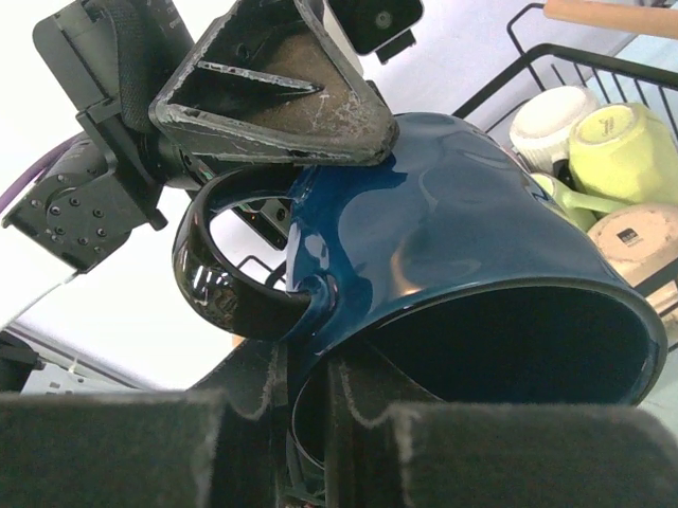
<question>Looking at this photo, what's the depth of the point at [531, 146] in cm?</question>
<answer>The estimated depth of the point at [531, 146] from the camera is 47.2 cm.</answer>
<question>Looking at this photo, what's the depth of the point at [185, 365] in cm?</question>
<answer>The estimated depth of the point at [185, 365] from the camera is 80.8 cm.</answer>
<question>Looking at this photo, what's the depth of the point at [441, 47] in cm?</question>
<answer>The estimated depth of the point at [441, 47] from the camera is 64.9 cm.</answer>
<question>Looking at this photo, what's the depth of the point at [23, 102] in cm?</question>
<answer>The estimated depth of the point at [23, 102] from the camera is 53.8 cm.</answer>
<question>Looking at this photo, what's the depth of the point at [14, 370] in cm?</question>
<answer>The estimated depth of the point at [14, 370] from the camera is 38.0 cm.</answer>
<question>Looking at this photo, what's the depth of the point at [464, 40] in cm?</question>
<answer>The estimated depth of the point at [464, 40] from the camera is 65.3 cm.</answer>
